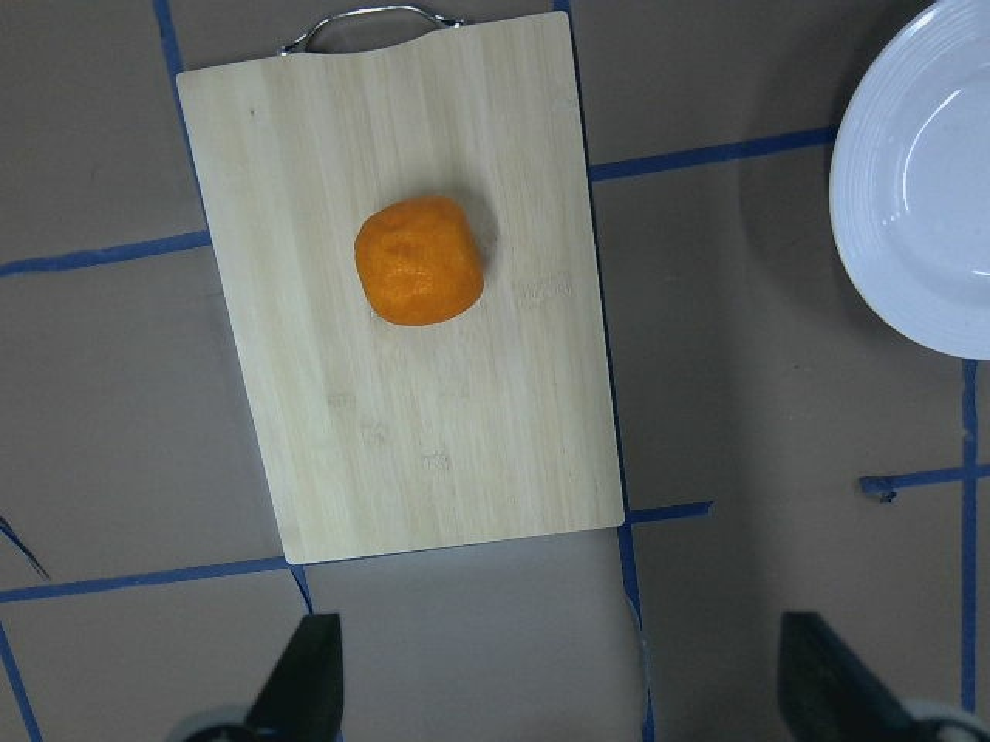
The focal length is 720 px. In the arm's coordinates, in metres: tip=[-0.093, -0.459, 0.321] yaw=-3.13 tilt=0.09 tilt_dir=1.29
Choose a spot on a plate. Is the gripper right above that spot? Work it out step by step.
Plate: at (908, 189)
Where the gripper would land: (533, 365)
Gap right in the picture ≈ 0.231 m
Gap up in the picture ≈ 0.107 m
Picture right, in the arm's axes = (cos(yaw), sin(yaw)) = (cos(-3.13), sin(-3.13)) = (-1.000, -0.012)
Picture up, in the arm's axes = (-sin(yaw), cos(yaw)) = (0.012, -1.000)
Move = gap right × picture right + gap up × picture up = 0.231 × (-1.000, -0.012) + 0.107 × (0.012, -1.000) = (-0.230, -0.110) m
New position = tip + move = (-0.093, -0.459) + (-0.230, -0.110) = (-0.323, -0.569) m
Distance to move = √((-0.230)² + (-0.110)²) = 0.255 m
Lined up (within 0.02 m)? 0.255 ≥ 0.02, so no
